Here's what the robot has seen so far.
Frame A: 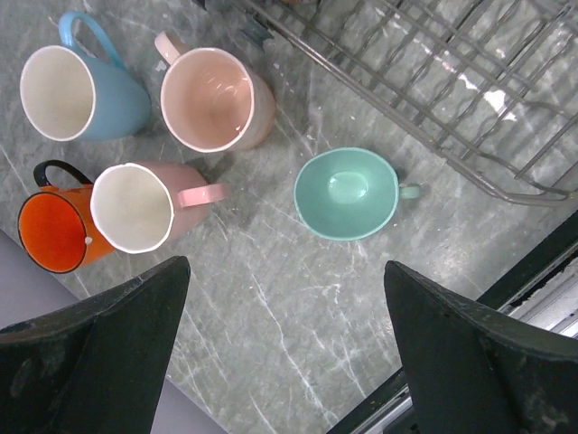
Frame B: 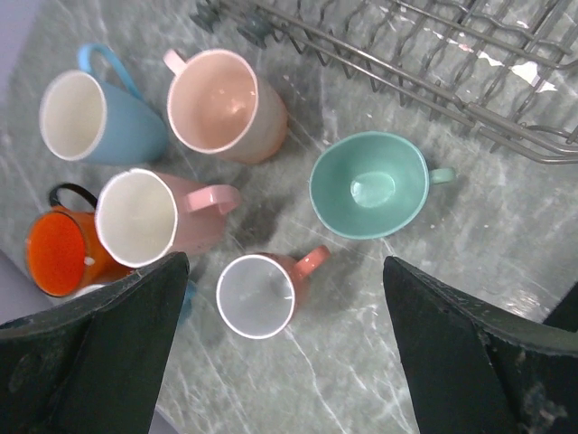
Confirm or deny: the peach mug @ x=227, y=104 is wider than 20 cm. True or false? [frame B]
false

